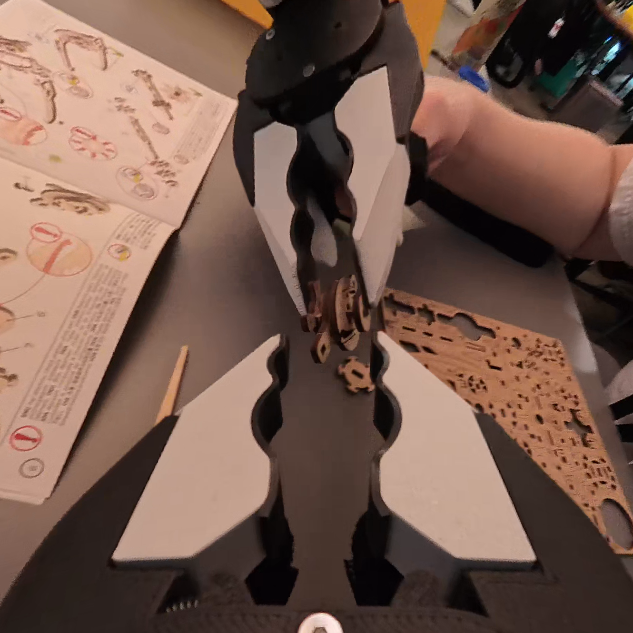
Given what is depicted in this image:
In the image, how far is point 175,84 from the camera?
1.003 ft

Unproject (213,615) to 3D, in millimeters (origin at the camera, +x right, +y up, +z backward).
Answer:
(-14, -41, -48)

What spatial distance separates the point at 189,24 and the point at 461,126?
0.25 m

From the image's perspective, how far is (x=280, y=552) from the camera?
0.14 metres

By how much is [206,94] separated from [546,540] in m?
0.34

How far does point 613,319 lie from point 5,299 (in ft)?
8.11

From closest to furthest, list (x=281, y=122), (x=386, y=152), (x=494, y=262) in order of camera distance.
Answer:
(x=386, y=152) → (x=281, y=122) → (x=494, y=262)

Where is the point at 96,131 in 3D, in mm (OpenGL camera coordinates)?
(-124, 101, -242)

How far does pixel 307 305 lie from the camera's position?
16.6 centimetres

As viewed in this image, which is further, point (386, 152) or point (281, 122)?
point (281, 122)

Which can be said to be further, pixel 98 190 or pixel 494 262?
pixel 494 262

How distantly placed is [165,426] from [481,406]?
0.680 ft

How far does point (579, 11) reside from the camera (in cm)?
349.5

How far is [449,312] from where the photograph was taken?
10.97 inches

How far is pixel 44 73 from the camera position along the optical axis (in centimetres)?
25.5

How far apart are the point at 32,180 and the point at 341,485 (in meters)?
0.20

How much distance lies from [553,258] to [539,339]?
0.15 metres

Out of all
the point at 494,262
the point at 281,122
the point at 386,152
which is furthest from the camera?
the point at 494,262

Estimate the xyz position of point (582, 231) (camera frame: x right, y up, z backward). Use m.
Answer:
(0.249, 0.075, -0.361)

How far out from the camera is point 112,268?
0.17 meters

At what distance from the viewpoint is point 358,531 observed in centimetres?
15.9

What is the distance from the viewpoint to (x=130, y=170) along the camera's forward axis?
0.767 ft
